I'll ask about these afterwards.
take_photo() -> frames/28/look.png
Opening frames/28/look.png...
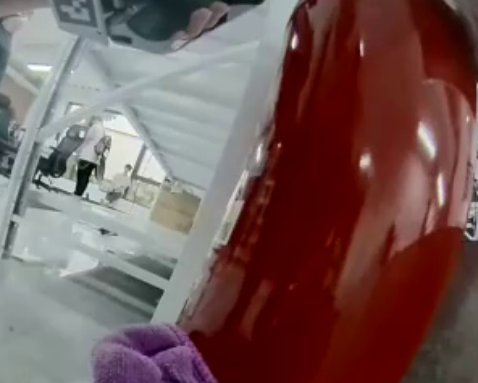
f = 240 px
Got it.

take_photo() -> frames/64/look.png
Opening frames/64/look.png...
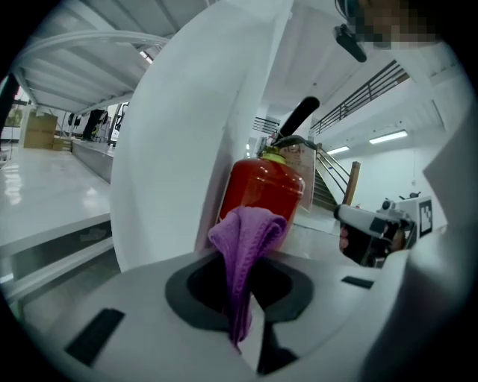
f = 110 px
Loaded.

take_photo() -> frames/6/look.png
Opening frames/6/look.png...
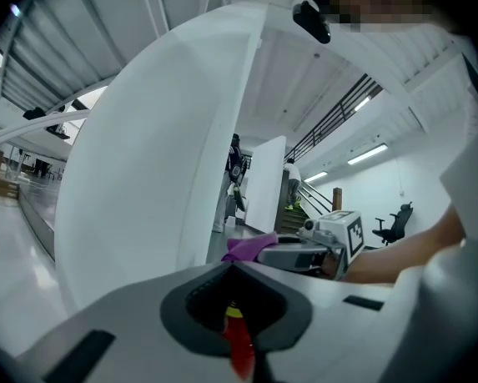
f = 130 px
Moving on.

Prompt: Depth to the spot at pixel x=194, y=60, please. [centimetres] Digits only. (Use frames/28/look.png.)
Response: 50.0

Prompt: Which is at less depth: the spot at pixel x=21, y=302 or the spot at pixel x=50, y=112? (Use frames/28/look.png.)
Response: spot at pixel x=21, y=302

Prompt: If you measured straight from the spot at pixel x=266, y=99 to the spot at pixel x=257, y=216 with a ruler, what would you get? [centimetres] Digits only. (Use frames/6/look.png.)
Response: 493.3

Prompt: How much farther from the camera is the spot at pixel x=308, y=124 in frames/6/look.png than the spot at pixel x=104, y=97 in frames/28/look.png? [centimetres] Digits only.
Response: 481.7

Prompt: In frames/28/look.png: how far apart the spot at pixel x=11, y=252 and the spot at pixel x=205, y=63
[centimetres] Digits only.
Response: 71.6

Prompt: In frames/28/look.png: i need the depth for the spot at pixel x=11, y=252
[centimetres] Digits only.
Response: 47.9

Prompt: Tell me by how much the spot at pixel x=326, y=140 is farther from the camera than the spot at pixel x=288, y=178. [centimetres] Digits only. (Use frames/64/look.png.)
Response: 299.5

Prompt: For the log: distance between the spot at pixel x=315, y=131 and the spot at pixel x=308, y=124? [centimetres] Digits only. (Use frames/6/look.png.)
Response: 225.9

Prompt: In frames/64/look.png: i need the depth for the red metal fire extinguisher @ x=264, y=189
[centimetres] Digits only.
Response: 15.2

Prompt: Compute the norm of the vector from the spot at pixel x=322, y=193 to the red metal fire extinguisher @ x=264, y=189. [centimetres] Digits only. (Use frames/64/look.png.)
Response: 286.8

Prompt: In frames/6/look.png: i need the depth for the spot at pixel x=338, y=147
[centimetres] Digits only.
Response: 255.7

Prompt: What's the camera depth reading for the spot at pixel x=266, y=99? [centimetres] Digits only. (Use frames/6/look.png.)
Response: 472.2

